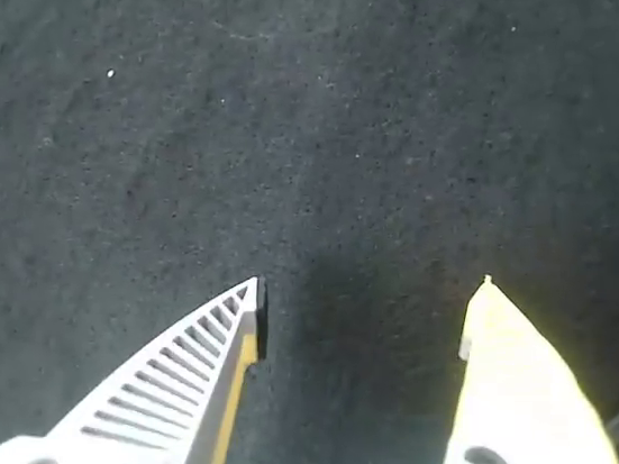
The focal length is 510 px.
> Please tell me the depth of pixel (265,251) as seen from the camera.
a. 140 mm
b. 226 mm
a. 140 mm
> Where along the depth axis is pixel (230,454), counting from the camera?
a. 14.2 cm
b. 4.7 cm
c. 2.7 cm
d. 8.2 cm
a. 14.2 cm
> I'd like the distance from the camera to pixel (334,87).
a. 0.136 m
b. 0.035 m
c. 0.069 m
a. 0.136 m
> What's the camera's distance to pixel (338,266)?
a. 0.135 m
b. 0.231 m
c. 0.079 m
a. 0.135 m
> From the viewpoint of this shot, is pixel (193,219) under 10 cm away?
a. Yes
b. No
b. No
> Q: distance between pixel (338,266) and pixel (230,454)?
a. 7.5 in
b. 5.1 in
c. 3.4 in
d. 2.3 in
d. 2.3 in
